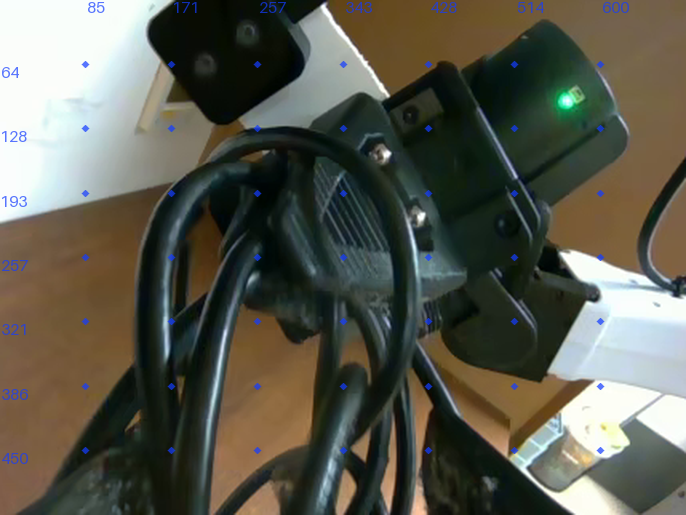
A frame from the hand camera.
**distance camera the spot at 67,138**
Approximately 0.712 metres

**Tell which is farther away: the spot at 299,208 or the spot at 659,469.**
The spot at 659,469

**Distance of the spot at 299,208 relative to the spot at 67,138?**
Approximately 0.730 metres

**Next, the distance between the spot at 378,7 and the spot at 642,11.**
Approximately 0.395 metres

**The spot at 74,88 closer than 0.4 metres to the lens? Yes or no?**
No

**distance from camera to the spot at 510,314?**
Approximately 0.245 metres

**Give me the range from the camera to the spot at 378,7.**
Approximately 0.879 metres

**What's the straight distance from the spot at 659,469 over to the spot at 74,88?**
Approximately 2.833 metres

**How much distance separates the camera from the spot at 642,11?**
Approximately 0.740 metres

